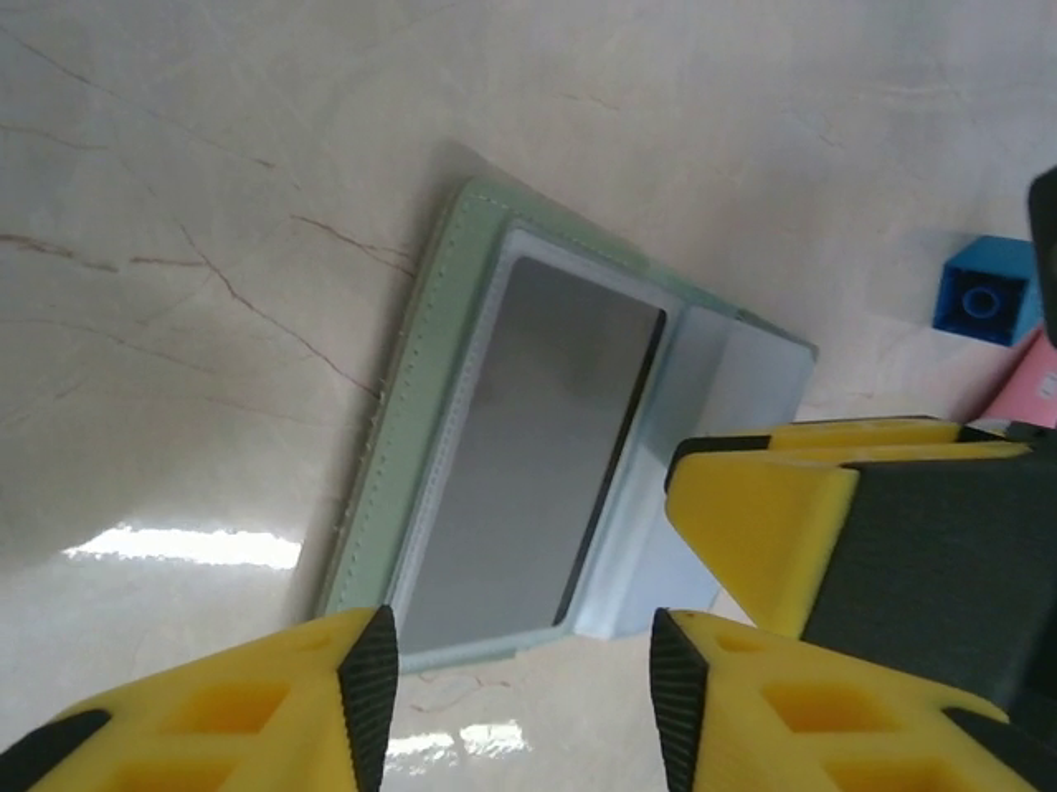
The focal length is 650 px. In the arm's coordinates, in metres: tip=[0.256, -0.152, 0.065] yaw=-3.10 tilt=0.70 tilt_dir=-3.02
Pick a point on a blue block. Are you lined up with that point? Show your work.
Blue block: pixel (988, 301)
Where the gripper would land if it went straight down: (365, 506)
Error right in the picture ≈ 0.273 m
Error up in the picture ≈ -0.001 m
Picture right, in the arm's axes = (cos(yaw), sin(yaw)) = (cos(-3.10), sin(-3.10)) = (-0.999, -0.042)
Picture up, in the arm's axes = (-sin(yaw), cos(yaw)) = (0.042, -0.999)
Move = error right × picture right + error up × picture up = 0.273 × (-0.999, -0.042) + (-0.001) × (0.042, -0.999) = (-0.273, -0.010) m
New position = tip + move = (0.256, -0.152) + (-0.273, -0.010) = (-0.017, -0.162) m
Length of the move = √((-0.273)² + (-0.010)²) = 0.273 m
Lined up (within 0.02 m)? 0.273 ≥ 0.02, so no
